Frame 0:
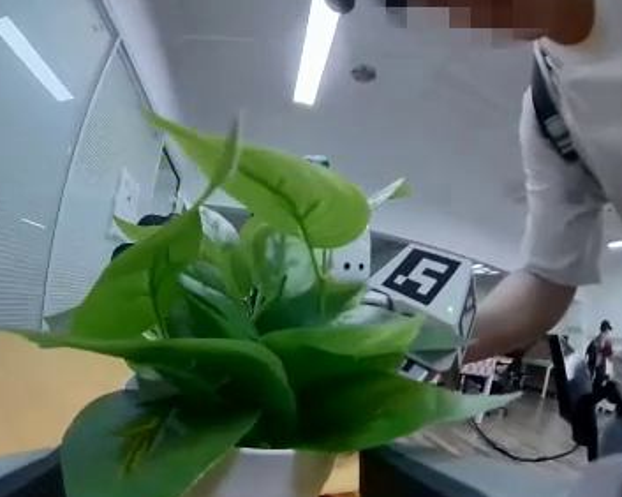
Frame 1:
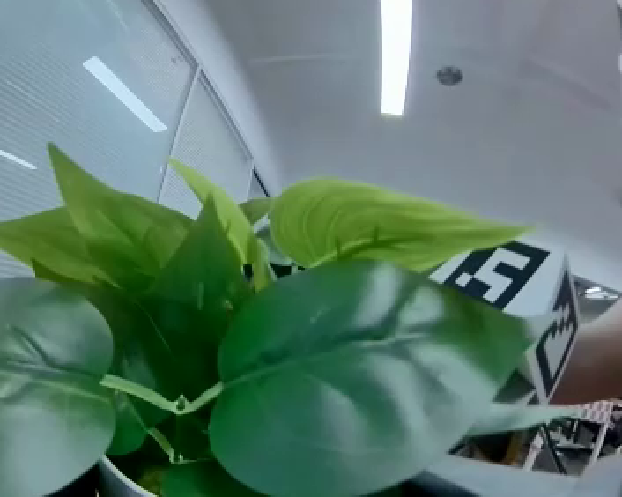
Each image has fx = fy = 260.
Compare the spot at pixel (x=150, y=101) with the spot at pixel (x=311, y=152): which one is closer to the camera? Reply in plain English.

Depth-wise, of the spot at pixel (x=150, y=101) and the spot at pixel (x=311, y=152), the nearer is the spot at pixel (x=150, y=101).

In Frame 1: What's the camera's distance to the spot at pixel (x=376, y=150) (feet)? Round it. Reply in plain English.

The spot at pixel (x=376, y=150) lies at roughly 11 feet from the camera.

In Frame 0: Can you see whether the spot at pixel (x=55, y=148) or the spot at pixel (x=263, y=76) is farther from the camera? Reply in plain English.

Between the spot at pixel (x=55, y=148) and the spot at pixel (x=263, y=76), the greater distance from the camera belongs to the spot at pixel (x=263, y=76).

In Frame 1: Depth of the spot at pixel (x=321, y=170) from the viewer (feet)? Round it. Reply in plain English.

From the lens, the spot at pixel (x=321, y=170) is about 12 feet away.

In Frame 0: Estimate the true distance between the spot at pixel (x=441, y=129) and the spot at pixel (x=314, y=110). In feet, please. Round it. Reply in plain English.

Straight-line distance, the spot at pixel (x=441, y=129) to the spot at pixel (x=314, y=110): 4 feet.

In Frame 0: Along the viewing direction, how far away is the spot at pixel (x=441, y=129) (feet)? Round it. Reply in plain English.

Relative to the camera, the spot at pixel (x=441, y=129) sits at a depth of 10 feet.

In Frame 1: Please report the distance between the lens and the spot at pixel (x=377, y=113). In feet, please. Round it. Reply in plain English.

In camera coordinates, the spot at pixel (x=377, y=113) has a depth of 10 feet.

